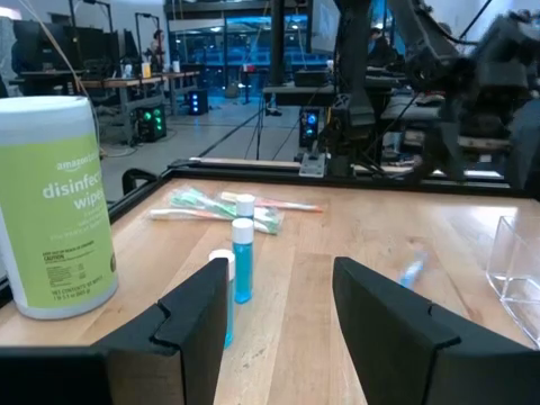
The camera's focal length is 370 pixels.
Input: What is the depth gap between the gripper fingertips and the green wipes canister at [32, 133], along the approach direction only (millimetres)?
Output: 216 millimetres
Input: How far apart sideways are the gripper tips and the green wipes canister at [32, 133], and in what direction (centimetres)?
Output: 19.5 centimetres to the left
